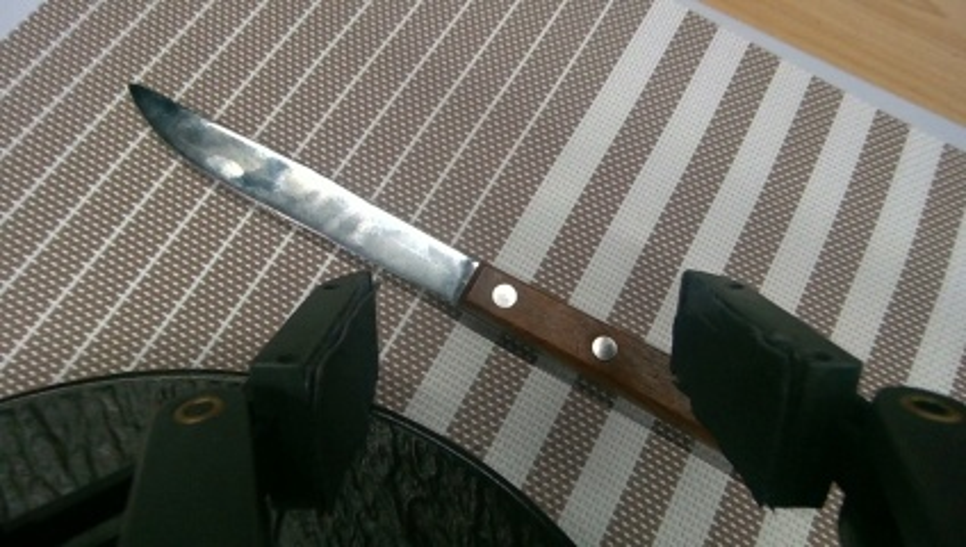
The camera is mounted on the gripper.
I'm curious how wide the blade seen at 260,174 is. -> roughly 0.014 m
What would the blade seen at 260,174 measure tip to tip? -> roughly 0.104 m
What depth would a depth sensor at the camera report for the wooden handle seen at 513,306? -> roughly 0.125 m
